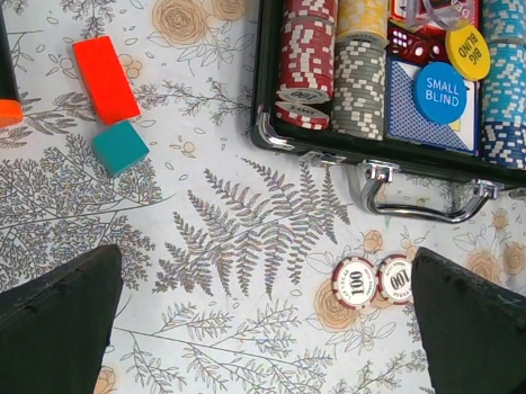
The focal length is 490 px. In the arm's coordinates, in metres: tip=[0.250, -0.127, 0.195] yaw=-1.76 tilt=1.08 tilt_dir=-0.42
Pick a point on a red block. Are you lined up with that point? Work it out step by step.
Red block: at (96, 55)
Going straight down, the gripper lands at: (156, 264)
Gap right in the image ≈ -0.045 m
Gap up in the image ≈ 0.129 m
Image right, in the arm's axes = (cos(yaw), sin(yaw)) = (cos(-1.76), sin(-1.76)) = (-0.188, -0.982)
Image up, in the arm's axes = (-sin(yaw), cos(yaw)) = (0.982, -0.188)
Move = gap right · image right + gap up · image up = -0.045 · (-0.188, -0.982) + 0.129 · (0.982, -0.188) = (0.135, 0.020) m
New position = tip + move = (0.250, -0.127) + (0.135, 0.020) = (0.385, -0.107) m
Distance to move = √(0.135² + 0.020²) = 0.136 m
Lined up (within 0.02 m)? 0.136 ≥ 0.02, so no
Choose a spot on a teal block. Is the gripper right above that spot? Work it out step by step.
Teal block: at (118, 148)
Going straight down, the gripper lands at: (156, 264)
Gap right in the image ≈ -0.029 m
Gap up in the image ≈ 0.069 m
Image right, in the arm's axes = (cos(yaw), sin(yaw)) = (cos(-1.76), sin(-1.76)) = (-0.188, -0.982)
Image up, in the arm's axes = (-sin(yaw), cos(yaw)) = (0.982, -0.188)
Move = gap right · image right + gap up · image up = -0.029 · (-0.188, -0.982) + 0.069 · (0.982, -0.188) = (0.073, 0.016) m
New position = tip + move = (0.250, -0.127) + (0.073, 0.016) = (0.323, -0.111) m
Distance to move = √(0.073² + 0.016²) = 0.075 m
Lined up (within 0.02 m)? 0.075 ≥ 0.02, so no
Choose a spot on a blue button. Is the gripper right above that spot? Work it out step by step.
Blue button: at (440, 86)
Going straight down, the gripper lands at: (156, 264)
Gap right in the image ≈ 0.211 m
Gap up in the image ≈ 0.140 m
Image right, in the arm's axes = (cos(yaw), sin(yaw)) = (cos(-1.76), sin(-1.76)) = (-0.188, -0.982)
Image up, in the arm's axes = (-sin(yaw), cos(yaw)) = (0.982, -0.188)
Move = gap right · image right + gap up · image up = 0.211 · (-0.188, -0.982) + 0.140 · (0.982, -0.188) = (0.098, -0.234) m
New position = tip + move = (0.250, -0.127) + (0.098, -0.234) = (0.348, -0.361) m
Distance to move = √(0.098² + (-0.234)²) = 0.254 m
Lined up (within 0.02 m)? 0.254 ≥ 0.02, so no
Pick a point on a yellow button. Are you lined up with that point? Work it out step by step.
Yellow button: at (467, 50)
Going straight down, the gripper lands at: (156, 264)
Gap right in the image ≈ 0.238 m
Gap up in the image ≈ 0.174 m
Image right, in the arm's axes = (cos(yaw), sin(yaw)) = (cos(-1.76), sin(-1.76)) = (-0.188, -0.982)
Image up, in the arm's axes = (-sin(yaw), cos(yaw)) = (0.982, -0.188)
Move = gap right · image right + gap up · image up = 0.238 · (-0.188, -0.982) + 0.174 · (0.982, -0.188) = (0.126, -0.266) m
New position = tip + move = (0.250, -0.127) + (0.126, -0.266) = (0.376, -0.393) m
Distance to move = √(0.126² + (-0.266)²) = 0.294 m
Lined up (within 0.02 m)? 0.294 ≥ 0.02, so no
